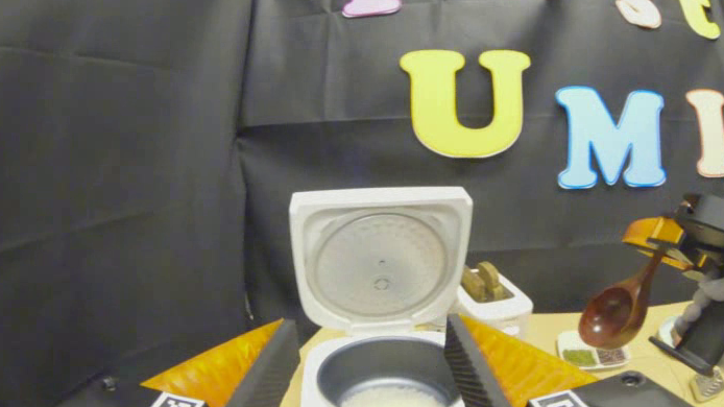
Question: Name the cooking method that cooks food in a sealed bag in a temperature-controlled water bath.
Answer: Sous vide

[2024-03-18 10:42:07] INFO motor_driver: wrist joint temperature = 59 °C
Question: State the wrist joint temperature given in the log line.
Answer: The wrist joint temperature is 59 °C.

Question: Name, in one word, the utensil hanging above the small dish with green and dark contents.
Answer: Ladle

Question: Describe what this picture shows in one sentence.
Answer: A robot gripper faces a white appliance with its lid raised on a table, with a wooden ladle held by another gripper at the right and colourful letters on a black backdrop.

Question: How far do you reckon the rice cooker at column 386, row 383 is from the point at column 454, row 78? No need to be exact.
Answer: ~88 cm

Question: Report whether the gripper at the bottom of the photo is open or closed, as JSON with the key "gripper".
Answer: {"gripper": "open"}

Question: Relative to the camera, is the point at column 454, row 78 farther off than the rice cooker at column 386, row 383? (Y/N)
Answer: Y

